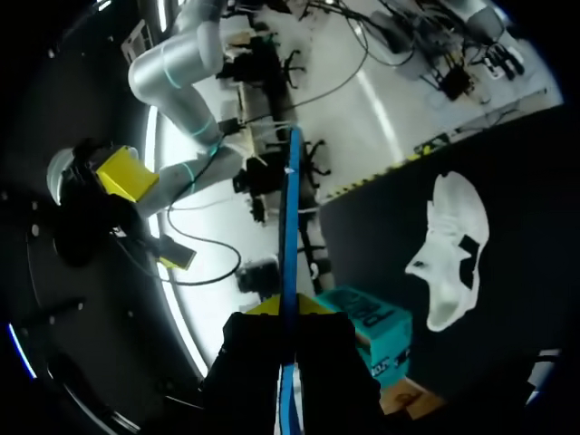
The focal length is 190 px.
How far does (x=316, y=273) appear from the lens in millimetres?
2571

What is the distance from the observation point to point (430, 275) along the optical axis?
0.703 feet

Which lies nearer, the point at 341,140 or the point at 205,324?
the point at 341,140

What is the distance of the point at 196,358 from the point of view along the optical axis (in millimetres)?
2241

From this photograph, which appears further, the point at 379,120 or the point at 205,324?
the point at 205,324

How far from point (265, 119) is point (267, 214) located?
198.8 cm

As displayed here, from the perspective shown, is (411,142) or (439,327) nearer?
(439,327)

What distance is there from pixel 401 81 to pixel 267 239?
109.37 inches

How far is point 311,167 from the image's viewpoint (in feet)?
7.794

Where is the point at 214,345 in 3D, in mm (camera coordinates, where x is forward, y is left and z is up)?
(2755, 1405, -2229)

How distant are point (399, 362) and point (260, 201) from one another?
252.1cm

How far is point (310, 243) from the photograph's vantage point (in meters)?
3.281

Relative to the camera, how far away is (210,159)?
0.476m

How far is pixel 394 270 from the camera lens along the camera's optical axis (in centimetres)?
48.5

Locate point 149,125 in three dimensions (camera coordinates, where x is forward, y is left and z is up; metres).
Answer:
(2.306, 2.471, 1.694)

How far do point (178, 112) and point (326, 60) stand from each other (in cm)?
203.7

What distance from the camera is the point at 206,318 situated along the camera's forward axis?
9.066 ft
